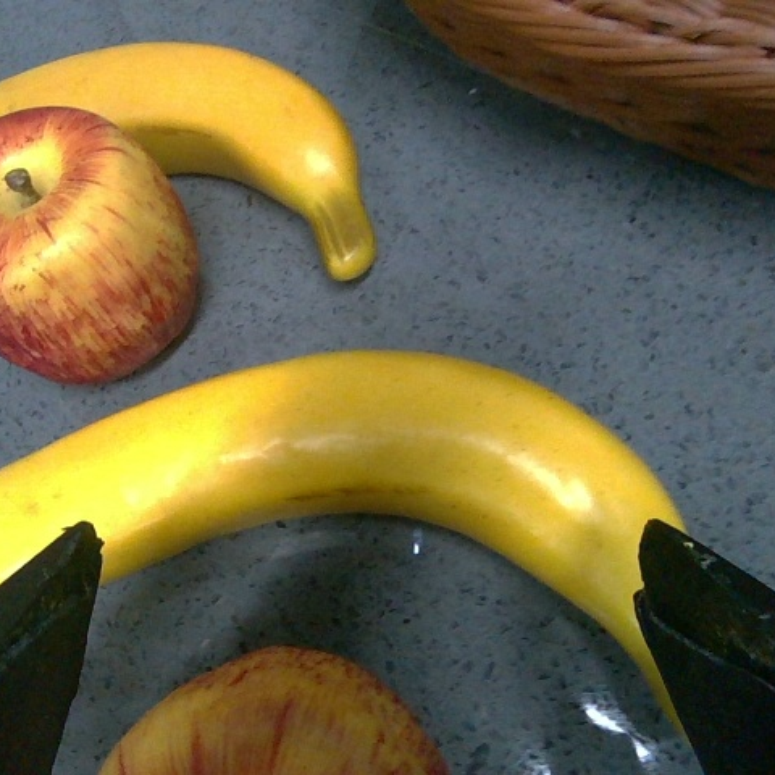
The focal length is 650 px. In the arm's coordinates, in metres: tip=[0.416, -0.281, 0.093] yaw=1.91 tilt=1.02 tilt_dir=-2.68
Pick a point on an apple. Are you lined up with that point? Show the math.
Apple: at (54, 241)
Where the gripper would land if lowered straight down: (383, 609)
Gap right in the picture ≈ -0.070 m
Gap up in the picture ≈ 0.073 m
Picture right, in the arm's axes = (cos(yaw), sin(yaw)) = (cos(1.91), sin(1.91)) = (-0.333, 0.943)
Picture up, in the arm's axes = (-sin(yaw), cos(yaw)) = (-0.943, -0.333)
Move = gap right * picture right + gap up * picture up = -0.070 * (-0.333, 0.943) + 0.073 * (-0.943, -0.333) = (-0.046, -0.090) m
Target = tip + move = (0.416, -0.281) + (-0.046, -0.090) = (0.370, -0.371) m
Length of the move = sqrt((-0.046)^2 + (-0.090)^2) = 0.101 m
Lined up (within 0.02 m)? 0.101 >= 0.02, so no
